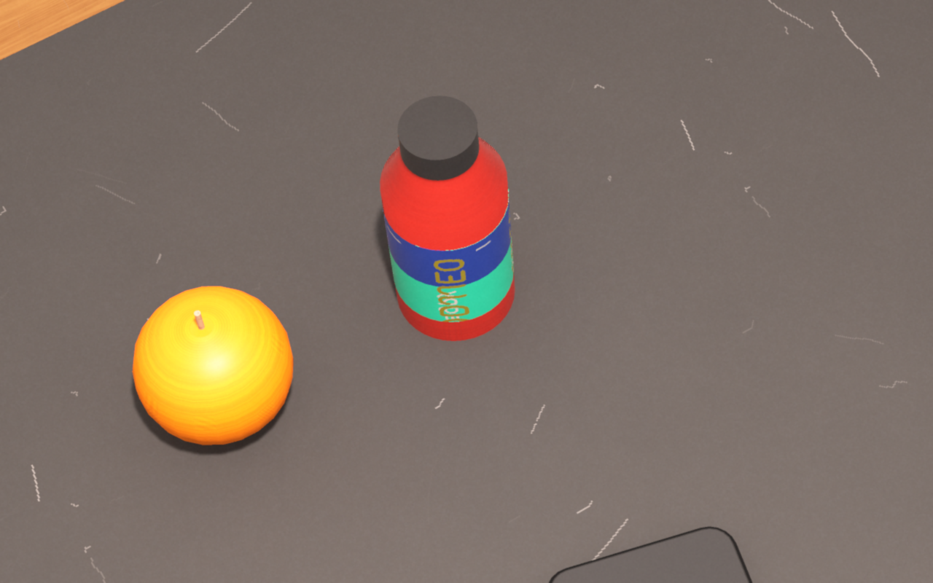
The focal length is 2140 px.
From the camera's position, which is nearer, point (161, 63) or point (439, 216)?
point (439, 216)

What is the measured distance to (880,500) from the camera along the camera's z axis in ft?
2.723

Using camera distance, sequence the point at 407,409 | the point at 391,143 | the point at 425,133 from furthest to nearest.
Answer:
1. the point at 391,143
2. the point at 407,409
3. the point at 425,133

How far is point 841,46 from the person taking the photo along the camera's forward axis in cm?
95.1

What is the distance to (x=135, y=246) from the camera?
3.000 ft

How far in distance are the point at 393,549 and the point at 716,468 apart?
0.429 feet

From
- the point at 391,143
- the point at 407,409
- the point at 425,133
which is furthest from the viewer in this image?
the point at 391,143

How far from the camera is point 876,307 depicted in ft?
2.877

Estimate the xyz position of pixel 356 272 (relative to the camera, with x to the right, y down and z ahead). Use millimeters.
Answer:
(-47, -8, 901)

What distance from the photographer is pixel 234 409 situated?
0.821 metres

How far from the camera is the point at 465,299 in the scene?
0.854m

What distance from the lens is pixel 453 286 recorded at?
845 mm

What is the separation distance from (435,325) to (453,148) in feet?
0.342

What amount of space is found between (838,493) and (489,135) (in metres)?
0.225

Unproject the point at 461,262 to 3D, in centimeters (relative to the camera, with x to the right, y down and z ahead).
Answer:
(-0.2, -1.1, 83.2)

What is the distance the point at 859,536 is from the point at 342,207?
26.1 centimetres

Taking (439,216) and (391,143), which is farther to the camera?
(391,143)

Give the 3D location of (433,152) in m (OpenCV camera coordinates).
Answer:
(-0.012, -0.051, 0.792)

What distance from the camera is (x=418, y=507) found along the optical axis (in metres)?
0.840

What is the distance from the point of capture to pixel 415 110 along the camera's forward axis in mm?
803

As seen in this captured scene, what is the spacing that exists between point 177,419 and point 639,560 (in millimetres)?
185

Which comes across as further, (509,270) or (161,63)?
(161,63)
